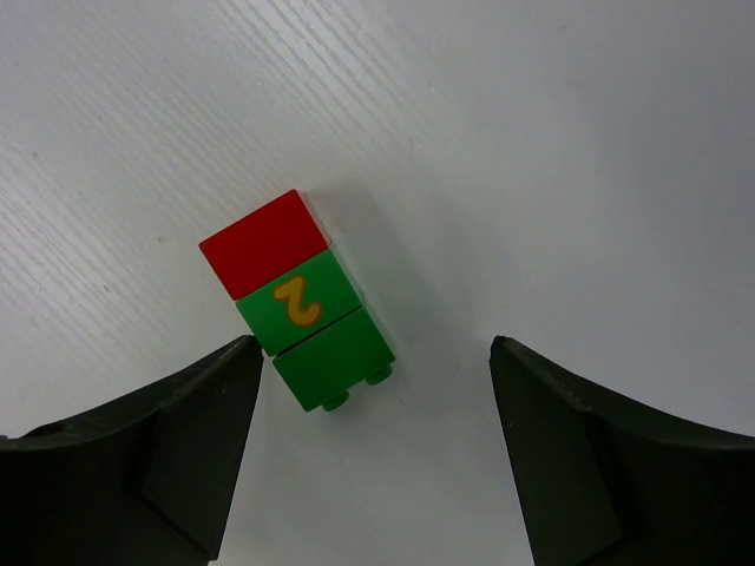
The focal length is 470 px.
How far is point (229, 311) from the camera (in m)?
0.16
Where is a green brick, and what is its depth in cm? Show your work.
Location: (328, 291)
Edges: (252, 331), (346, 276)
Size in pixels = sqrt((346 - 252)^2 + (331 - 276)^2) = 109 px
Real size ≈ 3.1 cm
Distance from the camera = focal length * real size / size in pixels = 470 * 3.1 / 109 = 13.4 cm
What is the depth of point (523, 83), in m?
0.16
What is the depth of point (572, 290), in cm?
16.9
